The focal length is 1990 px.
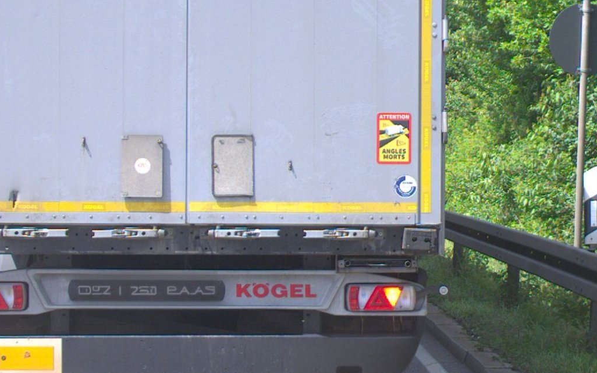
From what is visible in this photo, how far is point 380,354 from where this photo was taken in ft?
32.4

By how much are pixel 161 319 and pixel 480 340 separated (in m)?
4.43

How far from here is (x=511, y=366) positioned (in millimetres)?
13065

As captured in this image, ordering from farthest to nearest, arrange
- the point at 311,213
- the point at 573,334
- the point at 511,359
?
the point at 573,334 > the point at 511,359 > the point at 311,213

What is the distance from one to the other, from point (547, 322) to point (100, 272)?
4780mm

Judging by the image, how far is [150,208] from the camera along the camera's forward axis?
384 inches

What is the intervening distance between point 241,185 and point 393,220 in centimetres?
83

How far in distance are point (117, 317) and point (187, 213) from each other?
0.87 meters

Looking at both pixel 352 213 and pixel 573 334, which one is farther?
pixel 573 334

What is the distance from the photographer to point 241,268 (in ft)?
50.0

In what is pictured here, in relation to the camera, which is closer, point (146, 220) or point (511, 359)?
point (146, 220)

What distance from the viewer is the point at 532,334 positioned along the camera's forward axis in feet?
49.8

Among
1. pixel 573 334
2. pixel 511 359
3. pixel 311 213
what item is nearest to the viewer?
pixel 311 213

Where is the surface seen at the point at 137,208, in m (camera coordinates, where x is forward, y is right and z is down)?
(9.78, -0.79, 0.11)

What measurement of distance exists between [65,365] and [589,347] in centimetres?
497

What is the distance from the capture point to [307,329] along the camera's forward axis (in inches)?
425

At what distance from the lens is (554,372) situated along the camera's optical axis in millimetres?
12420

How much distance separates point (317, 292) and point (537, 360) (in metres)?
3.51

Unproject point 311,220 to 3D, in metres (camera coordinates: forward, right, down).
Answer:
(9.72, 0.06, 0.16)

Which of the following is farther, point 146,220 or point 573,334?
point 573,334

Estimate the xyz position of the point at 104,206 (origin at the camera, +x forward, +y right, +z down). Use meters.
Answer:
(9.84, -0.96, 0.10)

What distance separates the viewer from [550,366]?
41.6 feet

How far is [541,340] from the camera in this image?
13.7 m
